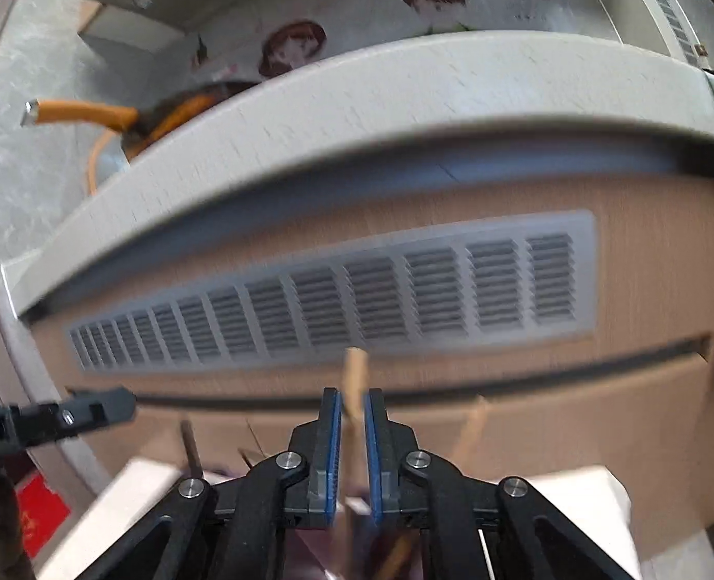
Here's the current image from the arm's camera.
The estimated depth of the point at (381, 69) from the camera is 0.136 m.
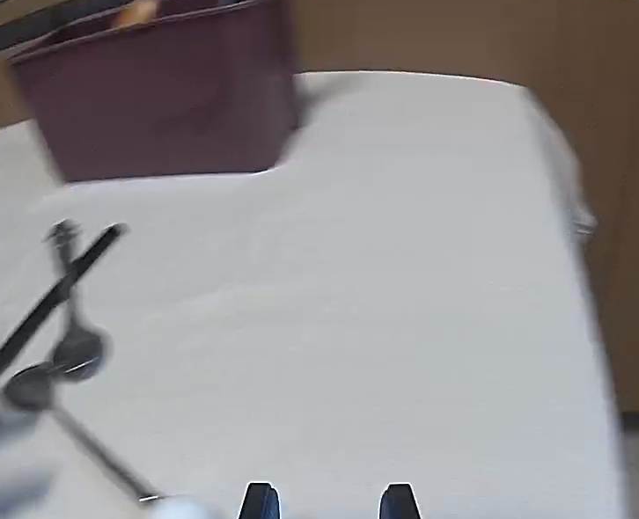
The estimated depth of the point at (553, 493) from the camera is 0.144 m.
